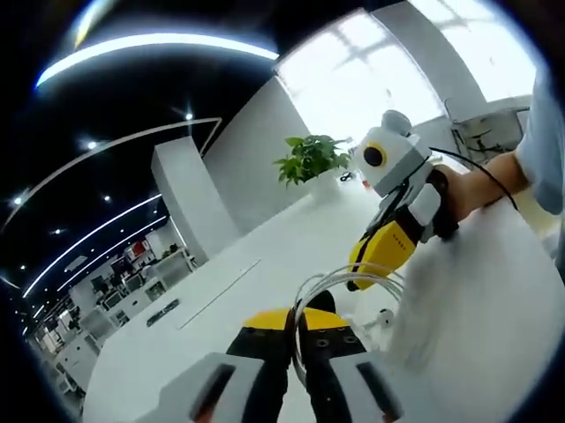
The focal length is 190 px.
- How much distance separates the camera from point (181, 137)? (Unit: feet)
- ~8.6 feet
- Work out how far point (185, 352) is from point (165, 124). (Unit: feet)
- ~9.9 feet
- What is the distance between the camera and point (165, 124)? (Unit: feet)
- ~6.7 feet
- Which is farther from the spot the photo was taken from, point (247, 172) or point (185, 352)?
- point (247, 172)
